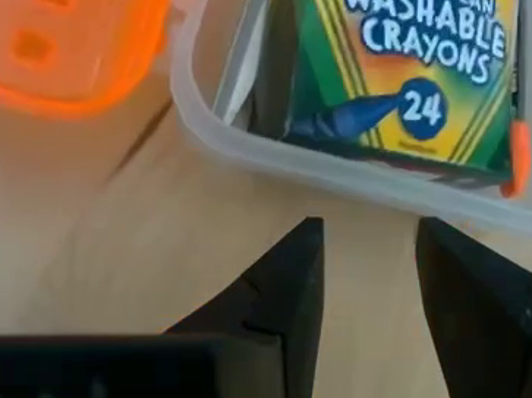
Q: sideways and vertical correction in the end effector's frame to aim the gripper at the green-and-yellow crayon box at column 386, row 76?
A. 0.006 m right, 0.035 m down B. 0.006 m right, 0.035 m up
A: B.
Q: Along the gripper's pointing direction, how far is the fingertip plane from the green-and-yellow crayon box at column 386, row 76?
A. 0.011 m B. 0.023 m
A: B.
